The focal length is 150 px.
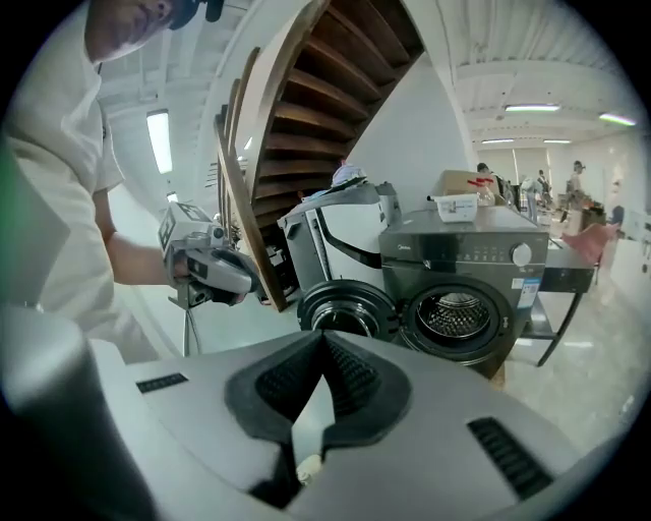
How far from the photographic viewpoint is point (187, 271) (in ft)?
0.584

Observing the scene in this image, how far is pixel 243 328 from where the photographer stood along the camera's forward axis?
5.144 ft

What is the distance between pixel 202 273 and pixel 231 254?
57 millimetres

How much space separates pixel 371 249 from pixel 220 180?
2058 mm

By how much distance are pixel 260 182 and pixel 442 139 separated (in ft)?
6.385

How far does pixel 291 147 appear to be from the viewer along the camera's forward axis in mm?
1210

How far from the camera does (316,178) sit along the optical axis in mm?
2037

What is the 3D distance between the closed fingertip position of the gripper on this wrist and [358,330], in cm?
57.1

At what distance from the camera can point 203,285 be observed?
0.203 metres

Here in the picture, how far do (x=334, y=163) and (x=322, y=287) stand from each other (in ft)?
6.384

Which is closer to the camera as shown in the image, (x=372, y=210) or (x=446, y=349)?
(x=446, y=349)

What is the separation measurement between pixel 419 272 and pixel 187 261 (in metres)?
0.634

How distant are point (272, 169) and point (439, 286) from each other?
1595 mm

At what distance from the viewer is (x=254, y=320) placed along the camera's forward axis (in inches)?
66.42

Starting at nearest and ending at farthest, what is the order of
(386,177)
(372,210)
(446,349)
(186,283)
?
(186,283) → (446,349) → (372,210) → (386,177)

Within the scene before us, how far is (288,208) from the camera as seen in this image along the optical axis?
1.915 m

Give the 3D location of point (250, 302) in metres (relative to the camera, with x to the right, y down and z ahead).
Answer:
(-1.096, 0.661, 2.080)

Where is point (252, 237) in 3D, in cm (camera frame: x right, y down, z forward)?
(-75.2, -20.8, 149.8)

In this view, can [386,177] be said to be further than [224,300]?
Yes

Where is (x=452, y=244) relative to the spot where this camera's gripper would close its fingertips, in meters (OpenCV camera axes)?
(0.399, -0.093, 0.290)

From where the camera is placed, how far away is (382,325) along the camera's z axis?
0.626 meters

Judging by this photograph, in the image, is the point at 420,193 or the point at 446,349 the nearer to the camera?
the point at 446,349

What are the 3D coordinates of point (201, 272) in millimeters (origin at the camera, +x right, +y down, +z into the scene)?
(-158, 19, 165)

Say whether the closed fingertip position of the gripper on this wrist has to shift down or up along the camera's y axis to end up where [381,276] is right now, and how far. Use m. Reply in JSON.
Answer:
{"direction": "down", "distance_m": 0.056}

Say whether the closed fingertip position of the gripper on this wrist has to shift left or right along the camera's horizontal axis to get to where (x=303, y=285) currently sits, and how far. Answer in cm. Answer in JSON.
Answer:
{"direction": "left", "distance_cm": 16.4}

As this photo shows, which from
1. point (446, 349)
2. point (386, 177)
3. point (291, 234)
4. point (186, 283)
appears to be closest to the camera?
point (186, 283)

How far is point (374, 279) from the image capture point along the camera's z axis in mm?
879
